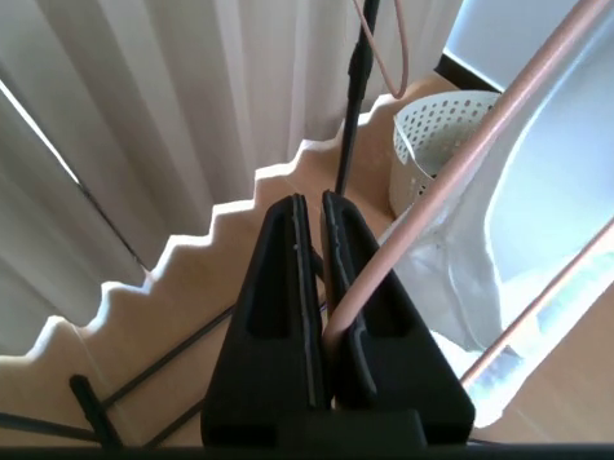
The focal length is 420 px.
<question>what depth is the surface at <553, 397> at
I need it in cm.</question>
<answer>114.3 centimeters.</answer>
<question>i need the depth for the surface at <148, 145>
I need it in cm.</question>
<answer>90.2 centimeters.</answer>
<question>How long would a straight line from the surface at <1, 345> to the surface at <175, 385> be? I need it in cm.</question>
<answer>46.6 centimeters.</answer>
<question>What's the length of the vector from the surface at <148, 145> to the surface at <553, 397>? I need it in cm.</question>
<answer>120.9 centimeters.</answer>
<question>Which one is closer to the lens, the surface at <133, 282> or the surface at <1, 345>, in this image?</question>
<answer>The surface at <1, 345>.</answer>
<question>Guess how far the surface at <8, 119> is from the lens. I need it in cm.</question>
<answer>64.7 centimeters.</answer>
